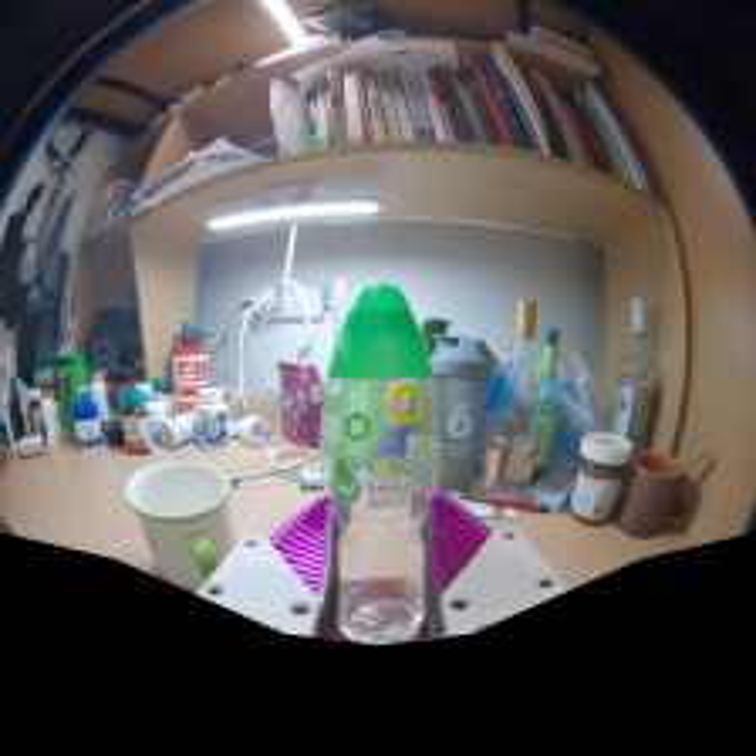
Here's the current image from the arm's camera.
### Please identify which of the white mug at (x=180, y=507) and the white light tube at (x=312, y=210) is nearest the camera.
The white mug.

